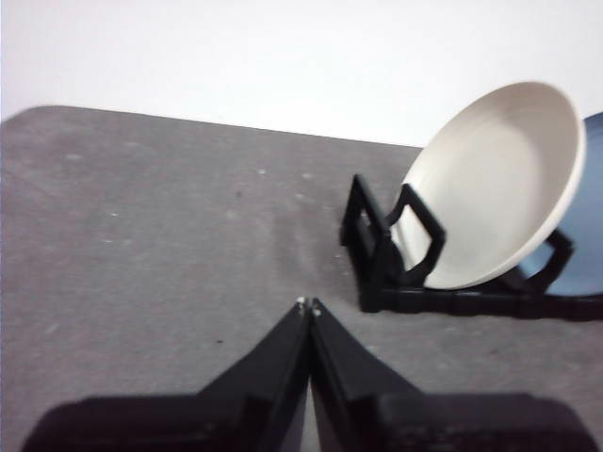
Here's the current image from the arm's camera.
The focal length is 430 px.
Q1. Pick the farther one: the rack seen at 382,249 or the spot at pixel 247,37.
A1. The spot at pixel 247,37

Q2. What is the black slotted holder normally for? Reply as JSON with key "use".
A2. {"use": "holding dishes upright to dry or store them"}

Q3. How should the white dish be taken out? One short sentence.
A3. Grip it gently by the rim and lift it straight up out of its slot.

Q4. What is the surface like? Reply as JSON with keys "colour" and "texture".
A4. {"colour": "grey", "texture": "speckled"}

